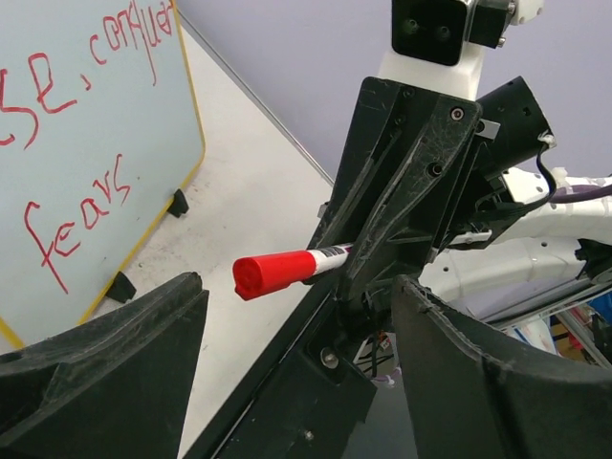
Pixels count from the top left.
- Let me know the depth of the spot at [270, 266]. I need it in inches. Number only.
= 5.1
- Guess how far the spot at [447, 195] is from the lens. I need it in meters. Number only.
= 0.222
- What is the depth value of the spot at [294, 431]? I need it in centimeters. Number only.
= 47.9
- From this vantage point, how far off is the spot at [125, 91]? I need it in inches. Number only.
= 15.9
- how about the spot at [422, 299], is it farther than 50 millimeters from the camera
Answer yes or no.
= Yes
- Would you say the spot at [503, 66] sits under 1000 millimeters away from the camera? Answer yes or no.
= Yes
